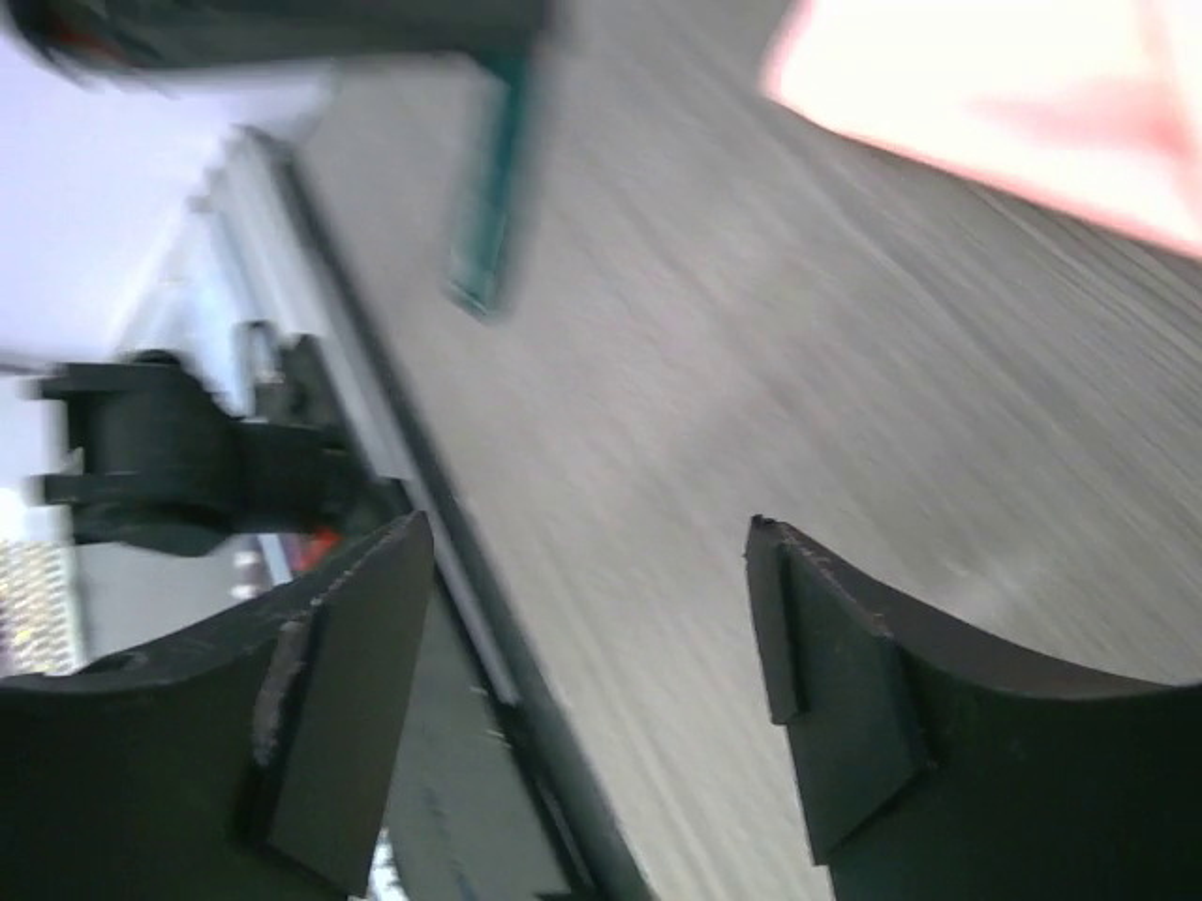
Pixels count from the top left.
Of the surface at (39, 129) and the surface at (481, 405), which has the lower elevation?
surface at (481, 405)
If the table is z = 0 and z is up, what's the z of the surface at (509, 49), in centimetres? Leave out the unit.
16
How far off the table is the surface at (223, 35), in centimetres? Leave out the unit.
21
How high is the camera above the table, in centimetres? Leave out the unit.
27
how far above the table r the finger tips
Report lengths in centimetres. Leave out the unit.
15
